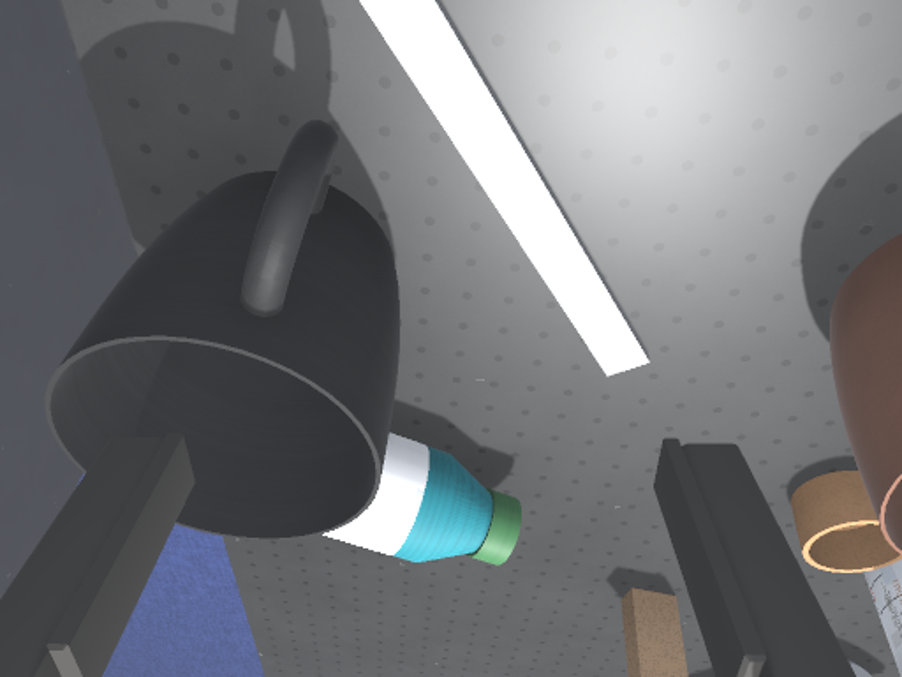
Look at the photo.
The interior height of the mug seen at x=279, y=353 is 8 cm.
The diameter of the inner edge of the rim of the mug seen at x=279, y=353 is 8 cm.
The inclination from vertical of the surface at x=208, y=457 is 2°.
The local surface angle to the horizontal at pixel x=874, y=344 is 85°.
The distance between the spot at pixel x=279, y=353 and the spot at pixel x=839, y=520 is 24 cm.
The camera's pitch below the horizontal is 45°.
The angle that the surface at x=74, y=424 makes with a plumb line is 0°.
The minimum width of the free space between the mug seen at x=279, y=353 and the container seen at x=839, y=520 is 19 cm.
